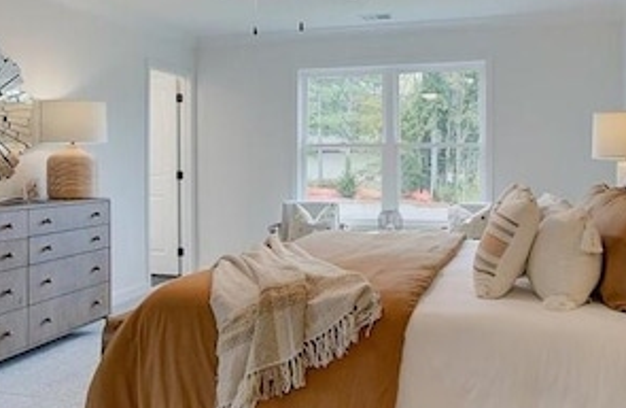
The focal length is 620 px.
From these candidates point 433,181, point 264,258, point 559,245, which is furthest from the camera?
point 433,181

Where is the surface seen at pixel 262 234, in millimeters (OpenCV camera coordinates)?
(-504, 294, 6223)

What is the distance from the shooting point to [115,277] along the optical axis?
5221mm

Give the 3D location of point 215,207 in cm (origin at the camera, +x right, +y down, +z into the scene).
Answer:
(-99, 2, 633)

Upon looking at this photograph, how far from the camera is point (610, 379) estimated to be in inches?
70.5

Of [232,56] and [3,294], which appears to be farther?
[232,56]

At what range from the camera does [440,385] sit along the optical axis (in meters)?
1.96

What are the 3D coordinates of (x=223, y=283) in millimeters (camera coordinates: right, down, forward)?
(-318, 281, 2246)

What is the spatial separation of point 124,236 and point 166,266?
1241 millimetres

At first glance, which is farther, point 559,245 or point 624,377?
point 559,245

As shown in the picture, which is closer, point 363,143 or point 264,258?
point 264,258

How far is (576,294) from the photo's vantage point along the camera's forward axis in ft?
6.78

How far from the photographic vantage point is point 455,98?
5611mm

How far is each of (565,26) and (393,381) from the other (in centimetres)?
424

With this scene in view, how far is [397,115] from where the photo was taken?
5774 millimetres

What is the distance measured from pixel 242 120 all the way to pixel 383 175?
4.99 feet

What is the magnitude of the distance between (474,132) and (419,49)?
92 cm

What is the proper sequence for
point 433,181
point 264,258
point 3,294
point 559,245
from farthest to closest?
1. point 433,181
2. point 3,294
3. point 264,258
4. point 559,245

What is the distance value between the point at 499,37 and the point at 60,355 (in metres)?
4.27

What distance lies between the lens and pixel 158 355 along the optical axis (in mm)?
2211

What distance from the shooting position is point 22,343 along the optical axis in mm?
3765

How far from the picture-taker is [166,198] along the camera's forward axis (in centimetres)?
638

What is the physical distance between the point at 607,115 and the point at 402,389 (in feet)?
7.59
